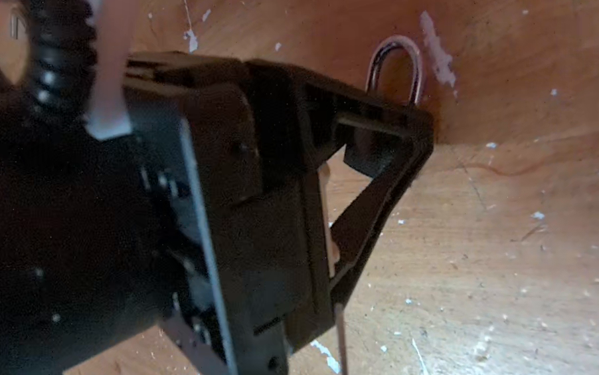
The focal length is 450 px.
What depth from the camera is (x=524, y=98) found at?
138mm

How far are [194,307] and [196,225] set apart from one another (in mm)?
29

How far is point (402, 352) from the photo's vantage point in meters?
0.184

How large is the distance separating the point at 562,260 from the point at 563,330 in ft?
0.070

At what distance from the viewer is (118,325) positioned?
0.338 feet

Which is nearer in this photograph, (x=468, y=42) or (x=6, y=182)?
(x=6, y=182)

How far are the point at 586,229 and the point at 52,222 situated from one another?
138 millimetres

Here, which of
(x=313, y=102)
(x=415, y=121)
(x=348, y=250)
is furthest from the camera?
(x=415, y=121)

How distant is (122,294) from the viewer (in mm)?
100

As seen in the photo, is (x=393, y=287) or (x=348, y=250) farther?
(x=393, y=287)

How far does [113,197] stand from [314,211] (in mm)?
42

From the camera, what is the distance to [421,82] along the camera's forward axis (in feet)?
0.545

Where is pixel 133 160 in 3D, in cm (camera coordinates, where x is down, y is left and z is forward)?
(-0.5, 3.5, 10.1)

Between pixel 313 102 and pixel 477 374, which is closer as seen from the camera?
pixel 313 102

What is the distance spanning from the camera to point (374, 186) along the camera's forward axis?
0.476ft

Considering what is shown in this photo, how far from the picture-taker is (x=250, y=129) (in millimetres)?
83

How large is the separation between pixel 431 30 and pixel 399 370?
0.130 metres

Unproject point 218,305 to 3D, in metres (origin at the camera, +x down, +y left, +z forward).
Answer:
(0.022, 0.015, 0.088)

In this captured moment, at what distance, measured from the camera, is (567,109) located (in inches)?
5.03

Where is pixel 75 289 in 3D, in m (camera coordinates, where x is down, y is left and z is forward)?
(0.019, 0.044, 0.094)

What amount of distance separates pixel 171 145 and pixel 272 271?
1.19 inches

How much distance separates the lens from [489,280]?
151 mm

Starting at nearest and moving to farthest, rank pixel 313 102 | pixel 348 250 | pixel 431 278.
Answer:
pixel 313 102 → pixel 348 250 → pixel 431 278
